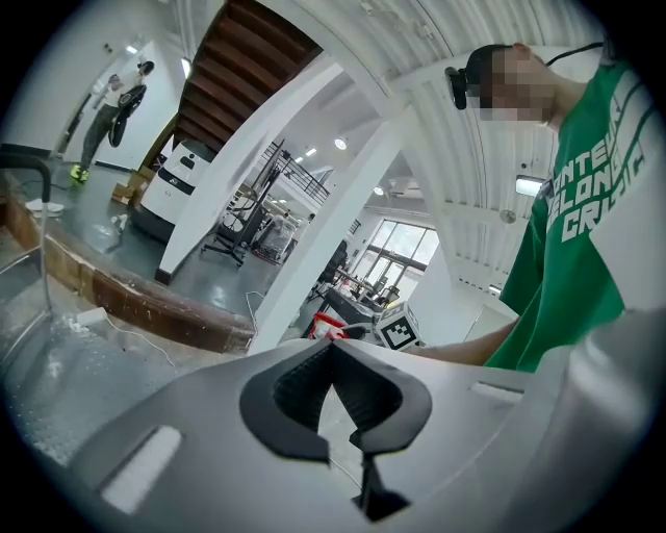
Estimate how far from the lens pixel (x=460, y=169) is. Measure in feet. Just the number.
4.7

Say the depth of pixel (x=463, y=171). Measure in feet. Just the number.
4.7

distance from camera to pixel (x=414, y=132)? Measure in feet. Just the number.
4.2

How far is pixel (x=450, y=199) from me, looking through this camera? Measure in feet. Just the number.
6.6

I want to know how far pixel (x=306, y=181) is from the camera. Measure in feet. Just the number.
21.8

